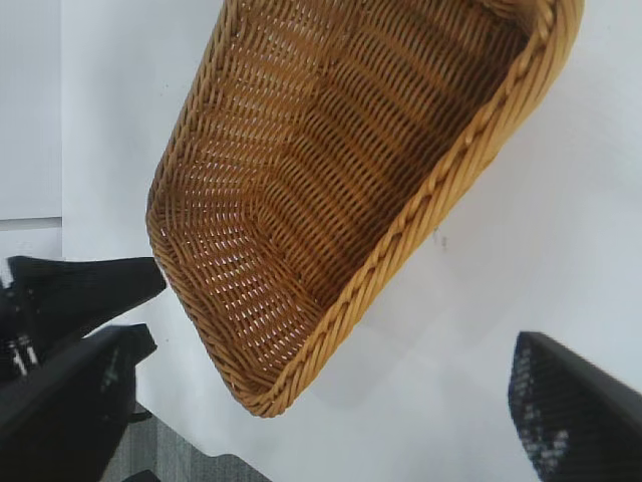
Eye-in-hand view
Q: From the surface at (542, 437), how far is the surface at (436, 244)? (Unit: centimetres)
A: 20.1 cm
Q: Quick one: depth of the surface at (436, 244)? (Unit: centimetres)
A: 30.4 cm
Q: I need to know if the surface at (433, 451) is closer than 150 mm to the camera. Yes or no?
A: No
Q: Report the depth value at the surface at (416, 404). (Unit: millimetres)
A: 317 mm
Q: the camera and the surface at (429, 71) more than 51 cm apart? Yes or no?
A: No
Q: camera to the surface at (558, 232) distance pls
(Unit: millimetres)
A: 258 mm
